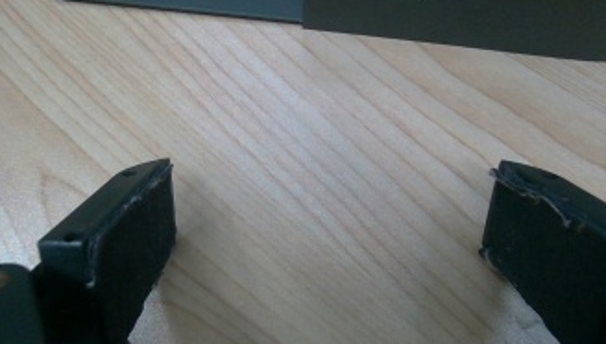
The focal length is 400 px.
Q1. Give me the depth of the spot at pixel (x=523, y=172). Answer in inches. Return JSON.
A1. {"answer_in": 3.2}

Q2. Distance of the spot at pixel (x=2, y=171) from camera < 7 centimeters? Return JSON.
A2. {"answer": false}

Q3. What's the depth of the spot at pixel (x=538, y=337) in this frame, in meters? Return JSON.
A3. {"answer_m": 0.094}

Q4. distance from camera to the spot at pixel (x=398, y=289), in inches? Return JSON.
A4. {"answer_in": 3.9}

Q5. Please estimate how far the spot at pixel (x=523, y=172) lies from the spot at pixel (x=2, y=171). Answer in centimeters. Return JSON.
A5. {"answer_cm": 13.1}

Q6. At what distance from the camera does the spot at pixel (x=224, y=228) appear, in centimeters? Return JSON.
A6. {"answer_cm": 10.4}

